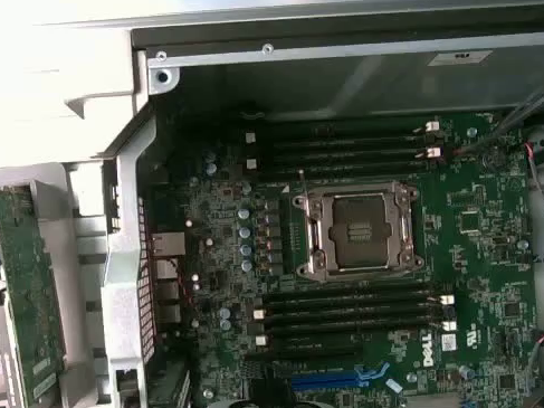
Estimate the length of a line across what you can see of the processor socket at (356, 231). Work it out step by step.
Actual span ~ 8.3 cm
Edge pixels: (308, 235), (411, 227)
Apparent span = sqrt((411 - 308)**2 + (235 - 227)**2) = 103 px
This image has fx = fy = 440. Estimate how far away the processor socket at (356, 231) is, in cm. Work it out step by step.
Distance from the camera = focal length * actual span / apparent span = 440 * 8.3 / 103 = 35.5 cm
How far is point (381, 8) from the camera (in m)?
0.206
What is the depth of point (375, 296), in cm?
35.3
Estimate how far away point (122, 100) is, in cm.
20.5
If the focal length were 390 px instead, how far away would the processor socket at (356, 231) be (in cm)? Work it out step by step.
Distance from the camera = focal length * actual span / apparent span = 390 * 8.3 / 103 = 31.4 cm
